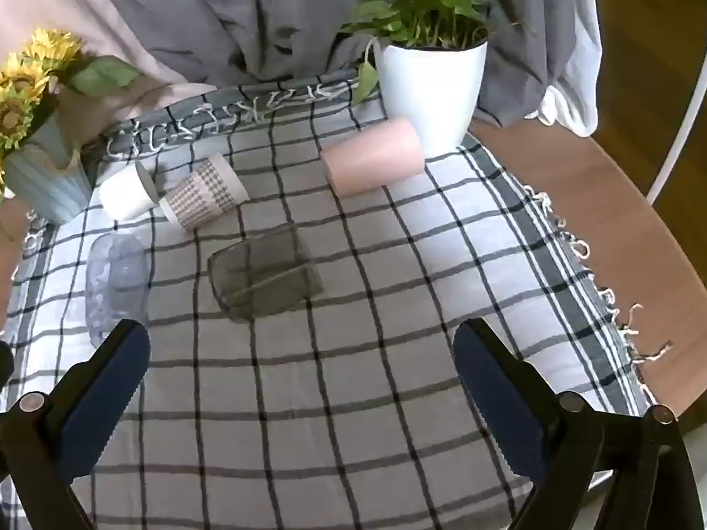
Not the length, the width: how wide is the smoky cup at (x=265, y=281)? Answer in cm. about 10.6 cm
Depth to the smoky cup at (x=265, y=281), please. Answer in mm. about 377 mm
